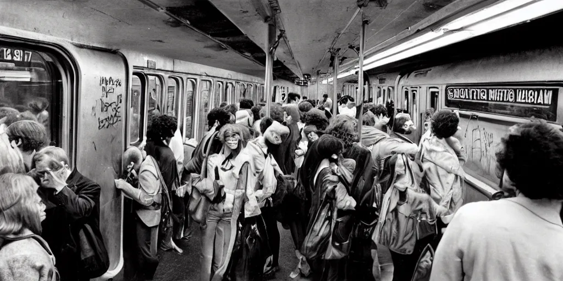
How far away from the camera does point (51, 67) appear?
3434mm

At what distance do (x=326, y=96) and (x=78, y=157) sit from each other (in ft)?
39.2

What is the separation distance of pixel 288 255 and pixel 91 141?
2725 millimetres

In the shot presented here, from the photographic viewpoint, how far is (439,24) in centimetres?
532

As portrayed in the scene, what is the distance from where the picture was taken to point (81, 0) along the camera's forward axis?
10.3 ft

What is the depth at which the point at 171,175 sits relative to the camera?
4859 mm

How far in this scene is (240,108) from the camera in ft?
26.1

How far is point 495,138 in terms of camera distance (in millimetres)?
4469

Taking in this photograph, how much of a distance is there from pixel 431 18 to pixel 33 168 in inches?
166

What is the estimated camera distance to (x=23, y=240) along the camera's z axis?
2225mm

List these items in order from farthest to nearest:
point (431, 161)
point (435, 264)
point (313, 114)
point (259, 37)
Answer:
point (259, 37) > point (313, 114) > point (431, 161) > point (435, 264)

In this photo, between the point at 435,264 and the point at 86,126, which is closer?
the point at 435,264

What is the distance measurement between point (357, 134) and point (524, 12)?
5.10 feet

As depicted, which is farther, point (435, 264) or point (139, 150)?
point (139, 150)

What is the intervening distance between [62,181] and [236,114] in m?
4.71

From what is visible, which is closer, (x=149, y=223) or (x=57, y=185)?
(x=57, y=185)

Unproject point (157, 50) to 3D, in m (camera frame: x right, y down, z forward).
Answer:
(-1.43, -1.03, 5.68)

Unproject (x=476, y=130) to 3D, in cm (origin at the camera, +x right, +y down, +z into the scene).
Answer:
(192, -9, 486)

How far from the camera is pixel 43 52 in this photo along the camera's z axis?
130 inches

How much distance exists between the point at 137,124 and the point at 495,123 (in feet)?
12.2

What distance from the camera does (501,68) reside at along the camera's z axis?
4508 millimetres

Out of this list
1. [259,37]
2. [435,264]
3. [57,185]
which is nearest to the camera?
[435,264]

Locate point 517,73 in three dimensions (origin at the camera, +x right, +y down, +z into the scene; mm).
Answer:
(1978, -565, 4145)
